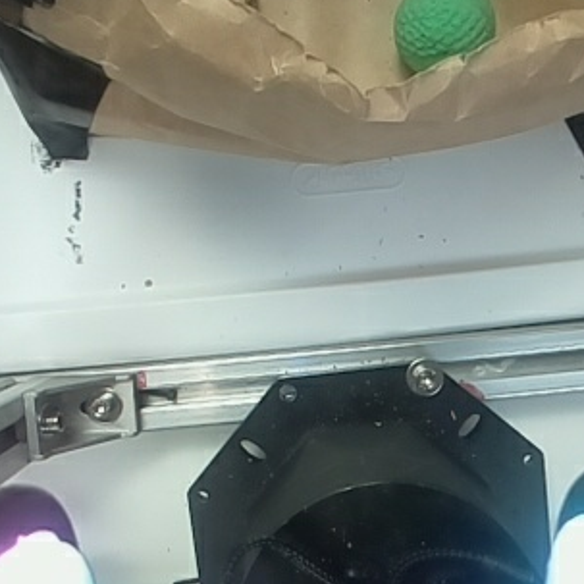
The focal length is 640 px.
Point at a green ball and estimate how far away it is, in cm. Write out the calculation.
Location: (448, 22)
Opposite edges: (393, 37), (488, 1)
Size in pixels = sqrt((488 - 393)^2 + (37 - 1)^2) = 102 px
True size ≈ 4.0 cm
Depth = focal length * true size / size in pixels = 640 * 4.0 / 102 = 25.1 cm
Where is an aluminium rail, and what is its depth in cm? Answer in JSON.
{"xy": [232, 392], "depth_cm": 29.2}
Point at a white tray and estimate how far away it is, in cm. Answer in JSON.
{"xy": [347, 249], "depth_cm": 28.9}
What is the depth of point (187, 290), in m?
0.289
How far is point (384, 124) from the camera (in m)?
0.156
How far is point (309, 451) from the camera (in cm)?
26.0
